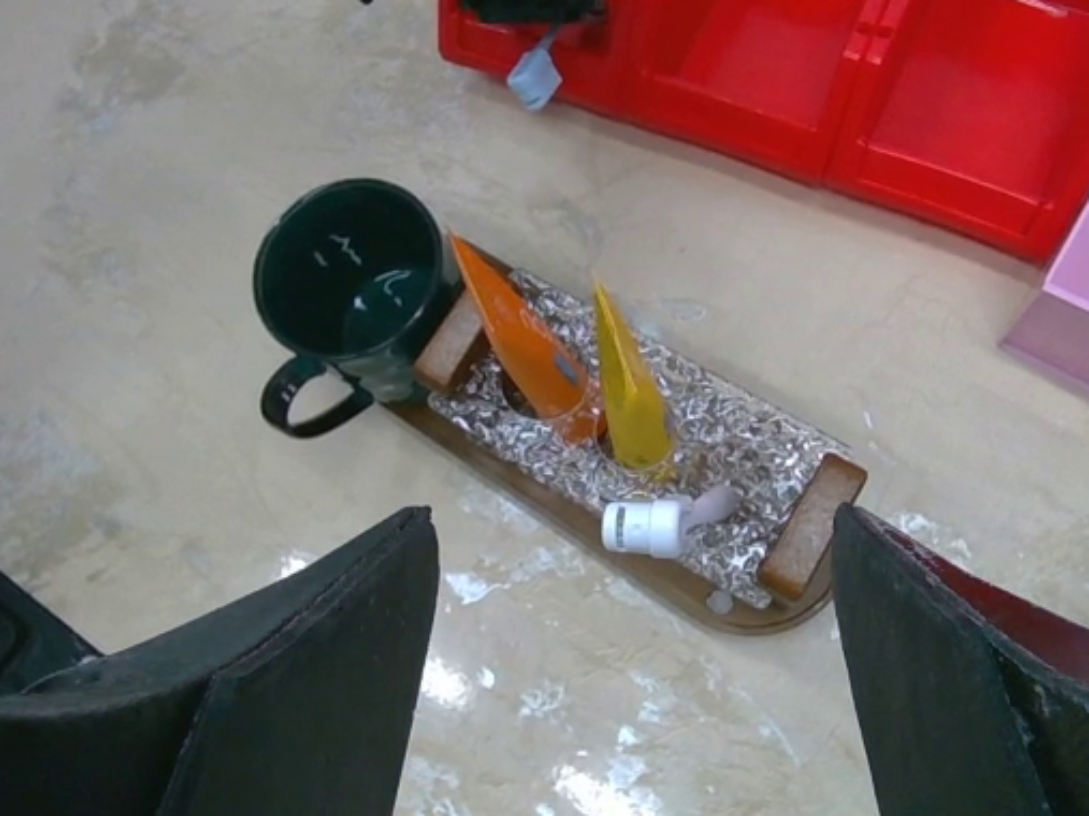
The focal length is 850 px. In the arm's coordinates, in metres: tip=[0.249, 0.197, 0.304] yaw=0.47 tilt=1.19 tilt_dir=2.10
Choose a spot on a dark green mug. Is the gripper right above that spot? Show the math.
Dark green mug: at (357, 280)
Going straight down, the gripper lands at: (715, 637)
Offset right in the picture ≈ -0.181 m
Offset up in the picture ≈ 0.178 m
Picture right, in the arm's axes = (cos(yaw), sin(yaw)) = (cos(0.47), sin(0.47)) = (0.892, 0.453)
Picture up, in the arm's axes = (-sin(yaw), cos(yaw)) = (-0.453, 0.892)
Move = offset right · picture right + offset up · picture up = -0.181 · (0.892, 0.453) + 0.178 · (-0.453, 0.892) = (-0.242, 0.077) m
Target = tip + move = (0.249, 0.197) + (-0.242, 0.077) = (0.007, 0.274) m
Distance to move = √((-0.242)² + 0.077²) = 0.254 m
Lined up (within 0.02 m)? 0.254 ≥ 0.02, so no
